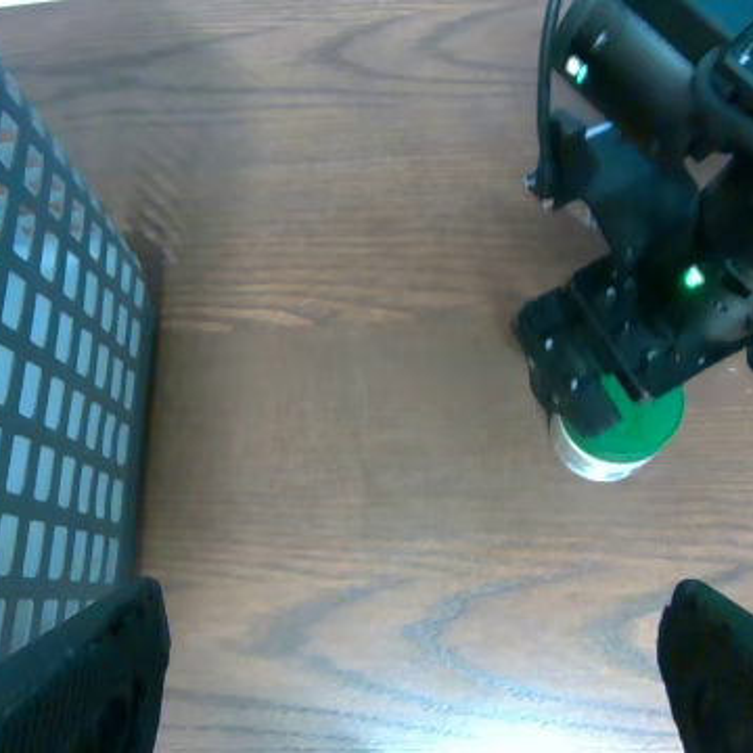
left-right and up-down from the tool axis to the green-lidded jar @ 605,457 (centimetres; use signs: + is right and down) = (10.9, 13.4)
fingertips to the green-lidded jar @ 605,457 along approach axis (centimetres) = 24.9
